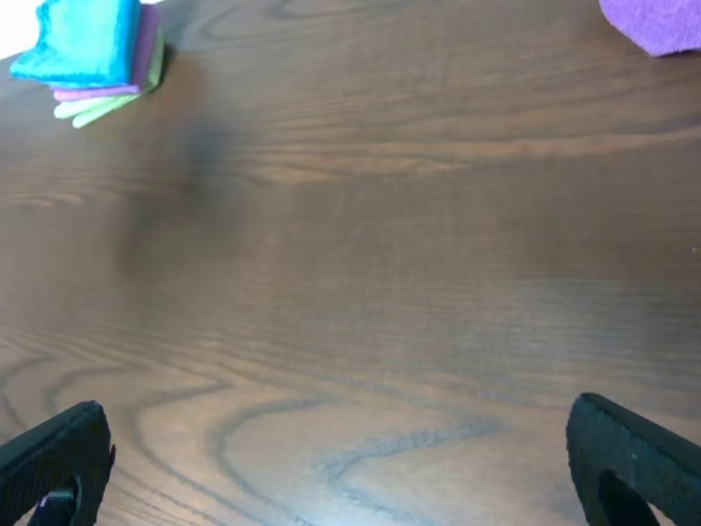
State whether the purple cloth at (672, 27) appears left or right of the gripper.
right

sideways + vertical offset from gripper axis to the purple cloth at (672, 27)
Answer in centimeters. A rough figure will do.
right by 22 cm and up by 8 cm

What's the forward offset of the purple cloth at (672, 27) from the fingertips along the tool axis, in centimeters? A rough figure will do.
26 cm

